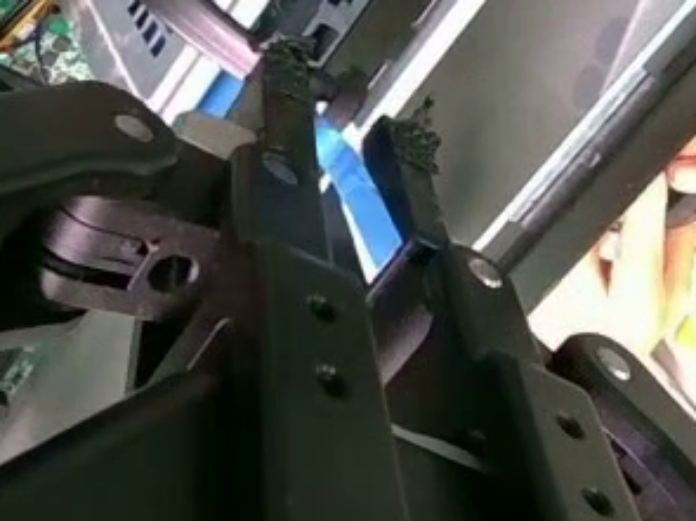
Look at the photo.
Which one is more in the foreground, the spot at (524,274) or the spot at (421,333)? The spot at (421,333)
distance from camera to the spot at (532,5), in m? About 0.254 metres
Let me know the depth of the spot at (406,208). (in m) About 0.138 metres
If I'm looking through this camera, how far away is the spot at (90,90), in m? About 0.107 metres
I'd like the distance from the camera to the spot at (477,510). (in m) About 0.090 metres
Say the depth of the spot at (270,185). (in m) About 0.114 metres
